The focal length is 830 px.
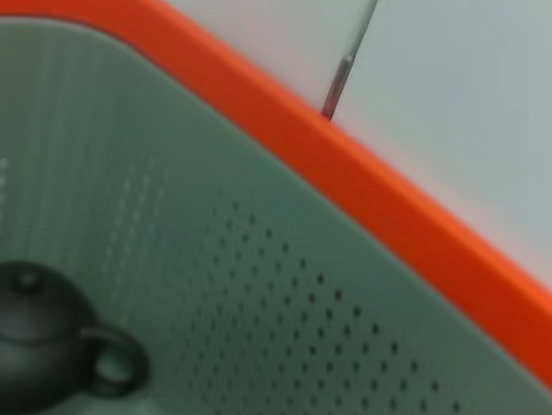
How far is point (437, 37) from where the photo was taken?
0.946 feet

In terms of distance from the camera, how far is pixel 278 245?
340 mm

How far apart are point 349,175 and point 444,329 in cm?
6.5

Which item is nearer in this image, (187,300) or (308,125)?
(308,125)

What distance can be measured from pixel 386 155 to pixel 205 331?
5.17 inches

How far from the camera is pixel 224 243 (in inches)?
14.32

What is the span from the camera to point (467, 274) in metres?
0.282

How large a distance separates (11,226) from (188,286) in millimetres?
103

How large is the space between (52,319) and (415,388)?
0.588 ft

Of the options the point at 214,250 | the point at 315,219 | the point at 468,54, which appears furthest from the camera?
the point at 214,250

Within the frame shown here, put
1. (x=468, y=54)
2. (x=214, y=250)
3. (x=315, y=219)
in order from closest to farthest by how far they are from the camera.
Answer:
(x=468, y=54), (x=315, y=219), (x=214, y=250)

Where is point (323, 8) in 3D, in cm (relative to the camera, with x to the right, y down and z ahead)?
(1.8, -7.7, 32.2)

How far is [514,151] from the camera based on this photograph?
27.7cm

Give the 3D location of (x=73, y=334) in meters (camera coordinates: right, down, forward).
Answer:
(-0.097, 0.061, 0.398)

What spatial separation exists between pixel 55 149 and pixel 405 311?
19.6cm

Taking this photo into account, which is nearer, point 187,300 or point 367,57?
point 367,57

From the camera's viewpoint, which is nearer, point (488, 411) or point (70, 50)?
point (488, 411)

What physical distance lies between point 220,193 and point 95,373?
13.0 cm

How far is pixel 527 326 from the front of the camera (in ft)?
0.889

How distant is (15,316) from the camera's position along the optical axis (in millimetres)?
386

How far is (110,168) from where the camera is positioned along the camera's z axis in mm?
407

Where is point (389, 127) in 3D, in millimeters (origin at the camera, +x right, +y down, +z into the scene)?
(42, -30, 309)

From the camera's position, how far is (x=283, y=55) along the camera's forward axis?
34.1cm
